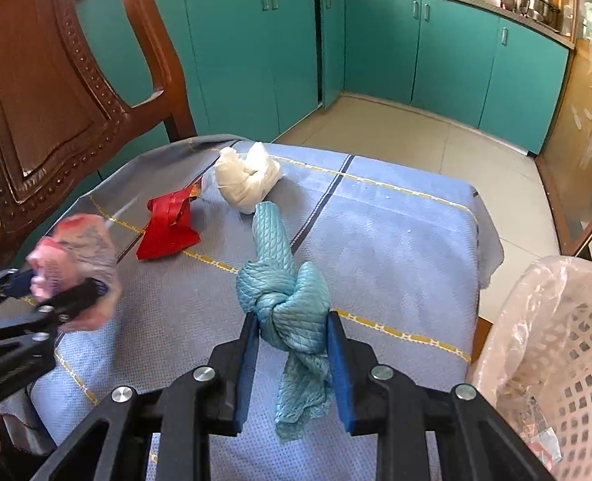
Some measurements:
- Let me know whether the spot at pixel column 179, row 167 is farther from the camera than 0.84 metres.
Options: No | Yes
- No
- Let me know whether the spot at pixel column 215, row 121 is farther from the camera than 1.6 metres.
Options: No | Yes
- No
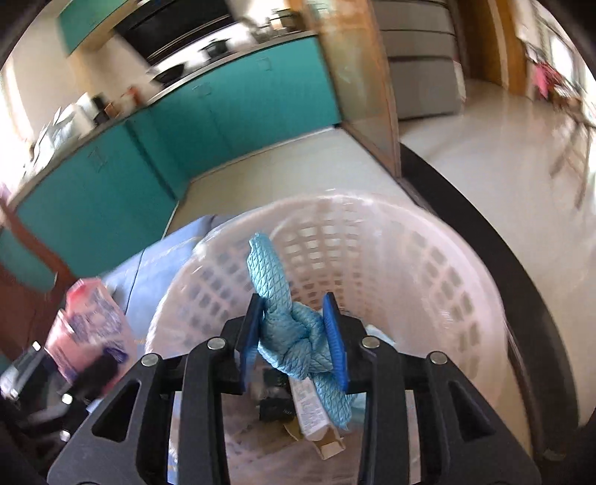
- Let me know whether the spot at pixel column 266, row 371 is farther from the camera than 0.13 metres.
Options: Yes | No
- Yes
- Let me know whether the spot at pixel column 203, row 344 is farther from the camera than 0.04 metres.
Options: Yes | No
- Yes
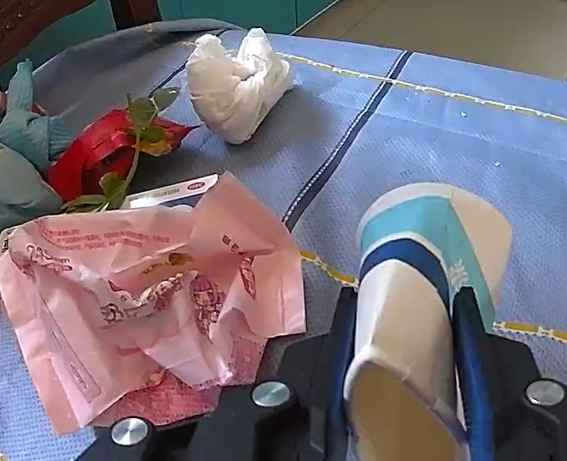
- Let me know whether the spot at pixel column 329, row 287 is farther from the camera than 0.1 metres.
Options: No | Yes
- Yes
- Let me know whether the spot at pixel column 209, row 52 is farther from the camera than 0.11 metres.
Options: No | Yes
- Yes
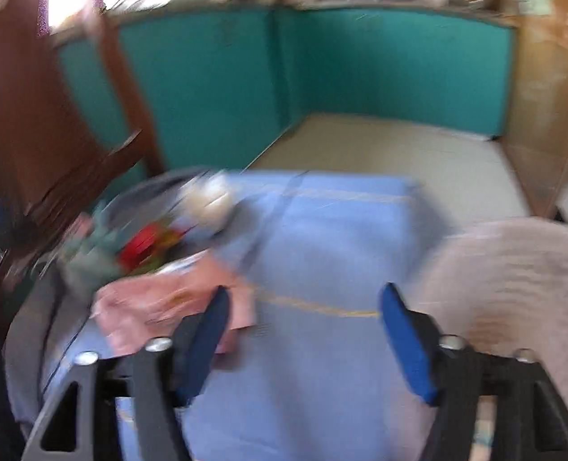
- Let me know whether the spot at pixel column 385, row 140 is farther from the camera than 3 metres.
Options: Yes | No
- No
- Let me know whether the spot at pixel column 364, row 158 is farther from the camera than 0.78 metres.
Options: Yes | No
- Yes
